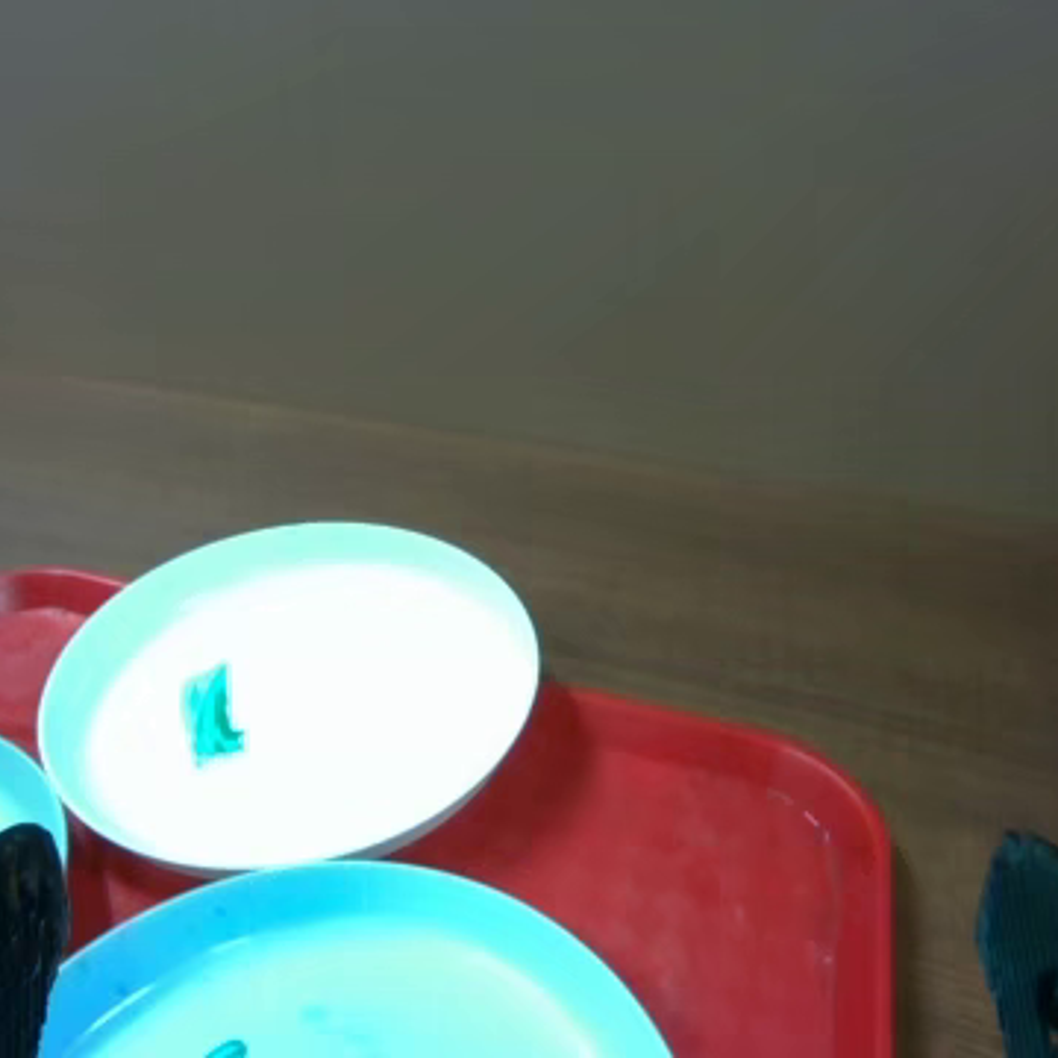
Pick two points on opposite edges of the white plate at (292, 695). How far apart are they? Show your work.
True span: about 18.1 cm
Edge pixels: (39, 727), (538, 662)
Apparent span = sqrt((538 - 39)^2 + (727 - 662)^2) = 503 px
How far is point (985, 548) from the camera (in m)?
0.543
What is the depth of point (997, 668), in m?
0.436
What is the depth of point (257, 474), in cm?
59.4
